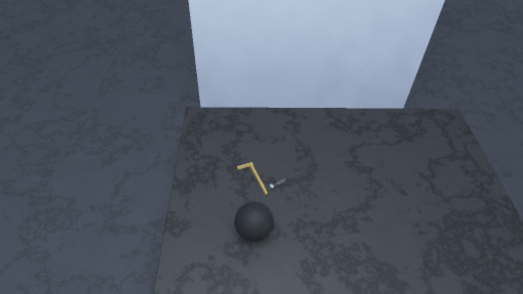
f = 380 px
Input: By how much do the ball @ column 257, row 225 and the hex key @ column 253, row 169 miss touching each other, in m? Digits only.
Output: 0.05
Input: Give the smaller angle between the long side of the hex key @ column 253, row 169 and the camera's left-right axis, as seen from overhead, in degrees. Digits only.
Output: 67
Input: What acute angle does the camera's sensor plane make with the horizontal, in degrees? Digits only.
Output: 45
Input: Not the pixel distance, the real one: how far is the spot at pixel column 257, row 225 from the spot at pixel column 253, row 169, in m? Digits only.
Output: 0.17
